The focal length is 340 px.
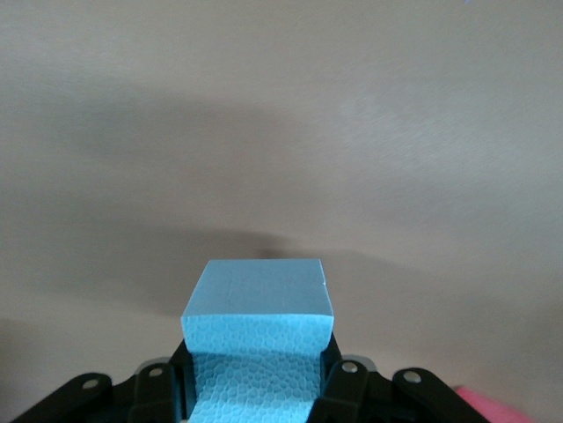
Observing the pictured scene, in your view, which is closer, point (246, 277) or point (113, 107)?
point (246, 277)

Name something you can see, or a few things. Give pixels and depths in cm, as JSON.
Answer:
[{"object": "light blue block", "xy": [258, 331], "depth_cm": 12.6}]

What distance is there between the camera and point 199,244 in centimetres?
22.1

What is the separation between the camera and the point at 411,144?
207 mm

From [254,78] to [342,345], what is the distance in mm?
186

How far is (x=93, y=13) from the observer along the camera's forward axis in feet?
0.62

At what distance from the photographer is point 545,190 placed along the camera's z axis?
0.21m

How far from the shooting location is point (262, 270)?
0.16m

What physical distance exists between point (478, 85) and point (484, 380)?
0.21 m

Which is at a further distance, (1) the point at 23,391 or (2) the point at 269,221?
(1) the point at 23,391

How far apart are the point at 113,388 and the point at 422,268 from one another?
19.0 cm

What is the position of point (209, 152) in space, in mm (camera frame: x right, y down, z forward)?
(-45, -37, 207)

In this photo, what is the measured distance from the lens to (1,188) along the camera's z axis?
211 mm

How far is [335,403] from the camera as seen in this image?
0.09m

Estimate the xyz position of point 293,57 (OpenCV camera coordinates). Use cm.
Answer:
(0.6, -8.9, 19.5)

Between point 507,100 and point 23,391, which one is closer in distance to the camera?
point 507,100

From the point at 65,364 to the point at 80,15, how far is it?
0.23 meters

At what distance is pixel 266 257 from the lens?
0.22 meters
